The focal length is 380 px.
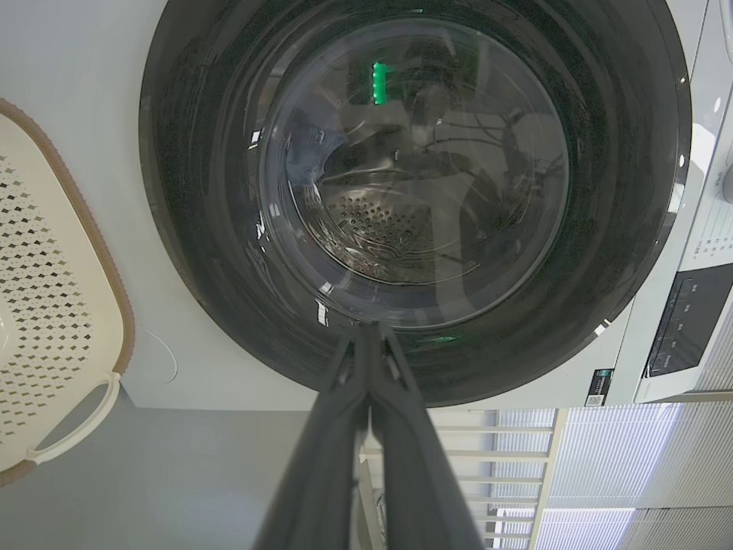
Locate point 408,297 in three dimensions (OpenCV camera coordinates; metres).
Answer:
(0.046, 0.025, 0.416)

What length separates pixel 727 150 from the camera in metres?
0.282

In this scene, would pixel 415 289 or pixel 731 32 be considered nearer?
pixel 731 32

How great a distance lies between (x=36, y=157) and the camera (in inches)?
12.55

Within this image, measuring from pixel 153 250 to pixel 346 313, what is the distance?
0.214m

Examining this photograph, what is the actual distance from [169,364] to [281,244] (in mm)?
245

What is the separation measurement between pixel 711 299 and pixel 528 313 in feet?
0.601

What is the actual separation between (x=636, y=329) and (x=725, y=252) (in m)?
0.107

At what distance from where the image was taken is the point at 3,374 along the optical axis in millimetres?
371

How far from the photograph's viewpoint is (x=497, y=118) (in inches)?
12.50

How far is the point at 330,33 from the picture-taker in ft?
0.941

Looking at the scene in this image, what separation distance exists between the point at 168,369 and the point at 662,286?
1.885 feet

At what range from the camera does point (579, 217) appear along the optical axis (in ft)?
1.055

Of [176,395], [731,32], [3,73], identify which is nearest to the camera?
[731,32]

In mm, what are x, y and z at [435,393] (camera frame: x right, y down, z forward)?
(73, 128, 401)

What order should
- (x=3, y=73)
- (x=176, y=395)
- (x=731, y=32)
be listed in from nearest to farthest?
(x=731, y=32) → (x=3, y=73) → (x=176, y=395)

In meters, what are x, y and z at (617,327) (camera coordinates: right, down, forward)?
(0.259, 0.054, 0.376)

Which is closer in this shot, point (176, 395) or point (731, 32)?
point (731, 32)

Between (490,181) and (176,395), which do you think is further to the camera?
(176,395)

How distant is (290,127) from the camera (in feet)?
1.105

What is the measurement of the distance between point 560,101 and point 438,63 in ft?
0.342

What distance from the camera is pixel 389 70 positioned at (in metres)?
0.310

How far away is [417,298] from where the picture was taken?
0.414m
